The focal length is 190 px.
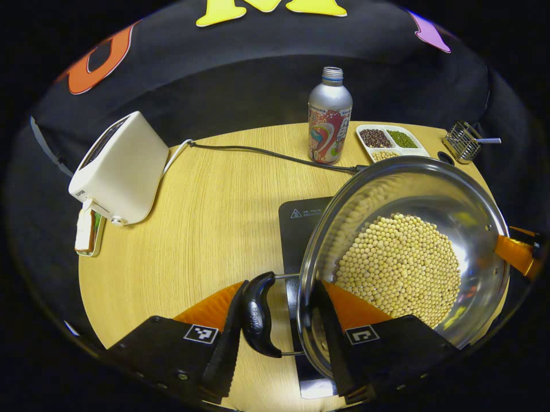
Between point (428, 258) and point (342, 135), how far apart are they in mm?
221

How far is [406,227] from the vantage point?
0.170m

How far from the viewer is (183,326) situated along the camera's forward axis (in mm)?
64

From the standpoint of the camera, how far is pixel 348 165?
29.0cm

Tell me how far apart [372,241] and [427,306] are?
0.122 metres

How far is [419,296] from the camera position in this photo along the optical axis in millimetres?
131

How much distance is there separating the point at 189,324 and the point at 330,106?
10.53 inches

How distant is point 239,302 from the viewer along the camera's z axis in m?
0.108

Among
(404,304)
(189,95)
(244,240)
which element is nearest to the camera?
(404,304)

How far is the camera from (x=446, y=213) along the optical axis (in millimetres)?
150

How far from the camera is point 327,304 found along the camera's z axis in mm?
97

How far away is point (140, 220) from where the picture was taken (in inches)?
10.45

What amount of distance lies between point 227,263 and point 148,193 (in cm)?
20.5

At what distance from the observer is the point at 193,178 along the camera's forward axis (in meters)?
0.318

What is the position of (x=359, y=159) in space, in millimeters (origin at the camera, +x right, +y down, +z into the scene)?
(150, -95, 295)

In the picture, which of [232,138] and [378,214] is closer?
[378,214]

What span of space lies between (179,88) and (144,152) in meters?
0.191

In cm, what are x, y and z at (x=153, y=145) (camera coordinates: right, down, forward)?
(-24.9, -14.1, 29.5)

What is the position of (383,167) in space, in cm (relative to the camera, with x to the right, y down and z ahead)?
(9.2, -3.8, 13.4)

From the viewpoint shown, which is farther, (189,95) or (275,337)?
(189,95)

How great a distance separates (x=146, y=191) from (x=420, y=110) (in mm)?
765

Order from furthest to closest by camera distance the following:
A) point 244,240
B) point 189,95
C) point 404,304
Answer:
point 189,95
point 244,240
point 404,304
